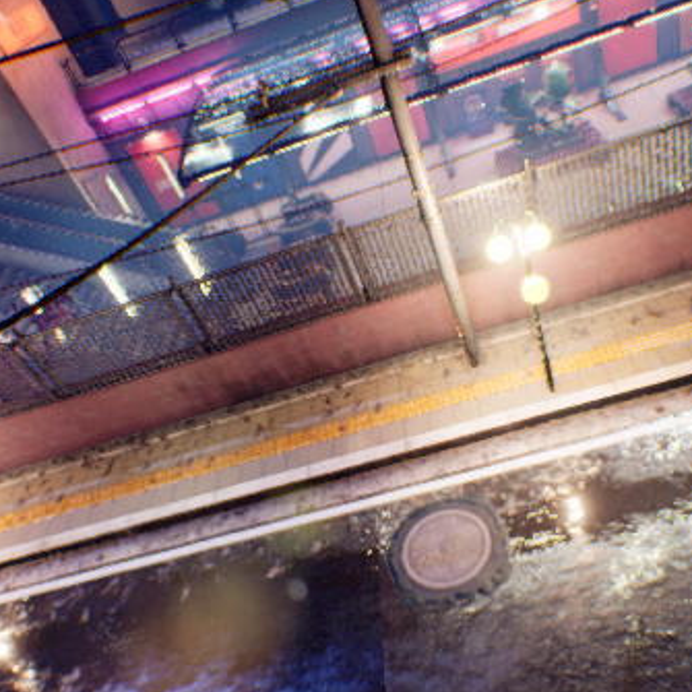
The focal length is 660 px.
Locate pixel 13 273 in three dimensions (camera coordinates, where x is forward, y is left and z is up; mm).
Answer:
(25345, 12011, 2485)

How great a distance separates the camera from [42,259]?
2553cm

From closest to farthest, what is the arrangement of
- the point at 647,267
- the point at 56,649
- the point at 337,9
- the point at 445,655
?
the point at 445,655 < the point at 56,649 < the point at 647,267 < the point at 337,9

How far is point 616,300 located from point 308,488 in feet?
16.8

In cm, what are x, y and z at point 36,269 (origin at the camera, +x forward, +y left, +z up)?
(2577, 1140, 269)

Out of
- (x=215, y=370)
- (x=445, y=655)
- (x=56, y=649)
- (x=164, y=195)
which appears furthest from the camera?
(x=164, y=195)

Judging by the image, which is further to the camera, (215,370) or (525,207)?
(215,370)

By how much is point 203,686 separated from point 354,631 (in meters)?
1.80

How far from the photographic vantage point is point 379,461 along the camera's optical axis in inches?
340

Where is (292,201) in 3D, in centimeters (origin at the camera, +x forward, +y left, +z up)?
(3079, 231, 638)

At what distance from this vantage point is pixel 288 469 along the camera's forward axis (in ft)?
29.7

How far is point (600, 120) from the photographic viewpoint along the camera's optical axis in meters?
27.7

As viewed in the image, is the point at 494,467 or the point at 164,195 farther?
the point at 164,195

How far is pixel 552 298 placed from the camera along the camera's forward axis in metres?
9.48

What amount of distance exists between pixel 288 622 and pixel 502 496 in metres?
2.89

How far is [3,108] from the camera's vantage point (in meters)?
26.8

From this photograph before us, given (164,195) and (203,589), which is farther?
(164,195)

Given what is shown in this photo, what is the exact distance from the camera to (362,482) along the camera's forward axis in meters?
8.64

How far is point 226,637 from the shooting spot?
297 inches

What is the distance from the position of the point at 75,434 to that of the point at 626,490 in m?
8.46

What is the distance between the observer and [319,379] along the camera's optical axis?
10.3 m

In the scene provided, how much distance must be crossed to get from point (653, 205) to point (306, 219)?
19.5m

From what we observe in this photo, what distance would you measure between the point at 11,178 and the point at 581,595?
2859cm
